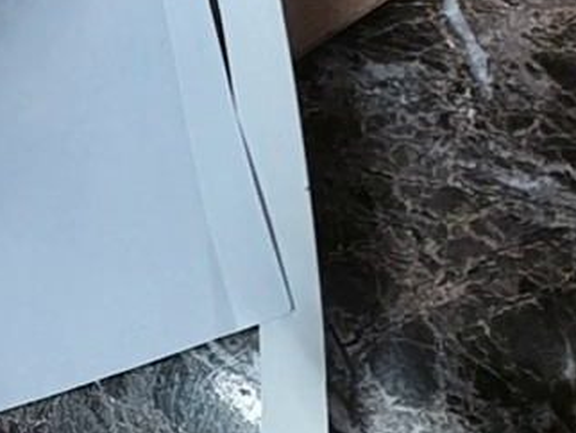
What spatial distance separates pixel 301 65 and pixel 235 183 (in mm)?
32

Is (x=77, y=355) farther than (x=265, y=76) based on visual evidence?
Yes

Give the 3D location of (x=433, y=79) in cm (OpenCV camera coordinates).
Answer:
(3.0, -2.7, 11.9)

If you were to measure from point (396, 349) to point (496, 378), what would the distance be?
0.072 ft

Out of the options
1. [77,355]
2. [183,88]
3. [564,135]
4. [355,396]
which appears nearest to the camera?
[564,135]

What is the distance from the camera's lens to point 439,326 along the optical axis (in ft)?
0.380

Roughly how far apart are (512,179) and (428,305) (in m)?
0.029

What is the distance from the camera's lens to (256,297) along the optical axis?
0.459 feet

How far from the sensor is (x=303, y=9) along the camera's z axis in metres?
0.134

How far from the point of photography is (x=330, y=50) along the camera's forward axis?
136mm

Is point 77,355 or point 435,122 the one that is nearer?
point 435,122

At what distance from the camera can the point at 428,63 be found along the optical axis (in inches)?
4.74

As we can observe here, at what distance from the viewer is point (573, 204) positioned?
3.98 inches

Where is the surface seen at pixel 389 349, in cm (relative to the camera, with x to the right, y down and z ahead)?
(2.1, 2.7, 12.2)

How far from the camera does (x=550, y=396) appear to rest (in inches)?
3.98

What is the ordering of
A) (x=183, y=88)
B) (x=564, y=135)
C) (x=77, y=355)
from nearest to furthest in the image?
(x=564, y=135)
(x=183, y=88)
(x=77, y=355)

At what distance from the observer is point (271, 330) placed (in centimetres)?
14.0

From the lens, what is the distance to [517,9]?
0.109 meters

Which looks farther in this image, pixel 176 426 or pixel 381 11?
pixel 176 426

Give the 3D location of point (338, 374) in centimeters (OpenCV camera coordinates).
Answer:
(1.1, 3.4, 12.9)

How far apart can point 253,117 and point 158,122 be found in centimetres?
3.6

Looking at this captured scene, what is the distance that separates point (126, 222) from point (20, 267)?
0.066 meters

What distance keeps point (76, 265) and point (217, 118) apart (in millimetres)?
73
